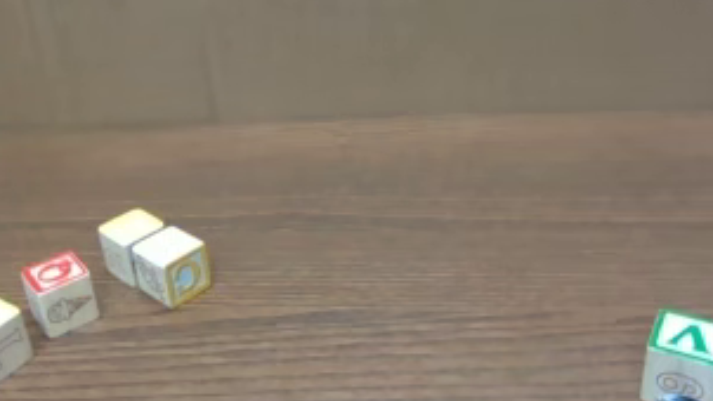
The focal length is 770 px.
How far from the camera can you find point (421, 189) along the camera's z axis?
1.714ft

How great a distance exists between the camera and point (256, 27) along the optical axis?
601 millimetres

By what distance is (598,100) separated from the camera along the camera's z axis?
23.99 inches

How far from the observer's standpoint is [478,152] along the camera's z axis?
0.56 m

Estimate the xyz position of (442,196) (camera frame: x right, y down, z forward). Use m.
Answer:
(0.055, -0.003, 0.511)

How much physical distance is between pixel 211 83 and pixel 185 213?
0.16 m

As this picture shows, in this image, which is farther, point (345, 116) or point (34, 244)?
point (345, 116)

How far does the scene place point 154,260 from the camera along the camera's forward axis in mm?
409

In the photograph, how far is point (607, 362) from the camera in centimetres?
37.1

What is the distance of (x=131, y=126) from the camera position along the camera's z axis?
0.65 m

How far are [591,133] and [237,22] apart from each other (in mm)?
282

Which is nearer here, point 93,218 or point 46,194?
point 93,218

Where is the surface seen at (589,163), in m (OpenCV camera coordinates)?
(0.156, -0.026, 0.540)

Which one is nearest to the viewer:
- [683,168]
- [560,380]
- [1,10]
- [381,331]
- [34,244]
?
[560,380]

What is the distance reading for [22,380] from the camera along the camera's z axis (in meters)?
0.37

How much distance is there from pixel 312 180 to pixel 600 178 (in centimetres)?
19.1

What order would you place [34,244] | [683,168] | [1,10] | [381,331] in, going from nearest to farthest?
[381,331], [34,244], [683,168], [1,10]

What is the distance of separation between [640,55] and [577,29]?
0.168 feet

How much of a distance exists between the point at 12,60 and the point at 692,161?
21.09 inches

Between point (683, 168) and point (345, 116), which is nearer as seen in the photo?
point (683, 168)

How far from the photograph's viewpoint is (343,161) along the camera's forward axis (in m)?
0.56

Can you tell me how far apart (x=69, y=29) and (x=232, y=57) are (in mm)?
141

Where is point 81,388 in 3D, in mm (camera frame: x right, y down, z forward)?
(-135, 92, 367)
